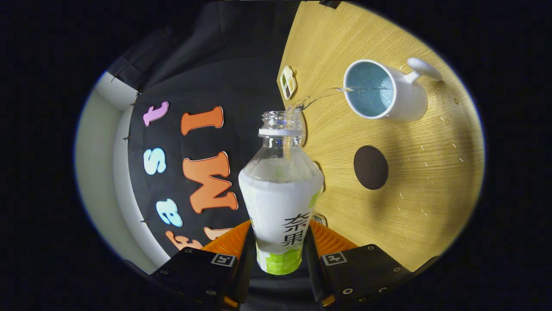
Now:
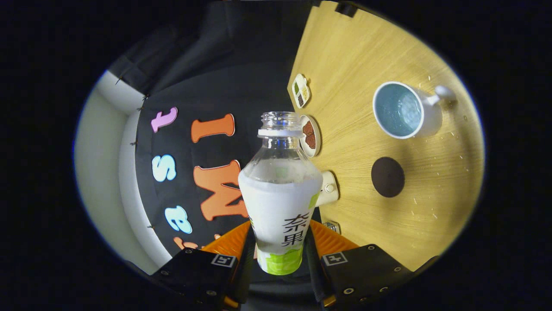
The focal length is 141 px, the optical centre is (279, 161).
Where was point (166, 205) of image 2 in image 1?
[157, 199]
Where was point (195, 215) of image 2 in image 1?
[184, 208]
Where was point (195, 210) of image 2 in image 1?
[185, 203]
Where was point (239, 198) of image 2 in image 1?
[228, 190]
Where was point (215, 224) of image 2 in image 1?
[204, 217]
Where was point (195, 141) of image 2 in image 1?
[184, 133]
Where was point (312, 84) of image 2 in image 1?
[297, 75]
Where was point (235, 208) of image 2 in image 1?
[223, 200]
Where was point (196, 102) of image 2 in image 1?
[186, 96]
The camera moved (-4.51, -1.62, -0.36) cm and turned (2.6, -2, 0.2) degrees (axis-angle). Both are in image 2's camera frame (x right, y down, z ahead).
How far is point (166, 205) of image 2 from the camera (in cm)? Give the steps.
Match in image 1: (157, 199)
Lens distortion: too large to triangulate
Estimated depth: about 70.3 cm
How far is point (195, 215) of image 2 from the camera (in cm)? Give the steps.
Match in image 1: (184, 208)
Lens distortion: too large to triangulate
Estimated depth: about 70.6 cm
